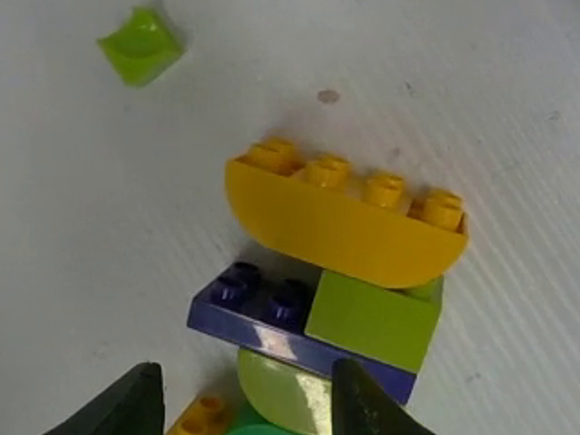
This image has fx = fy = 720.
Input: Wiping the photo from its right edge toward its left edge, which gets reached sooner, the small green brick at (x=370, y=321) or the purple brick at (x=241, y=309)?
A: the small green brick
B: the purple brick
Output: A
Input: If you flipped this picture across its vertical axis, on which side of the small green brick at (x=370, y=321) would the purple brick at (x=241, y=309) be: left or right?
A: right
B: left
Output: A
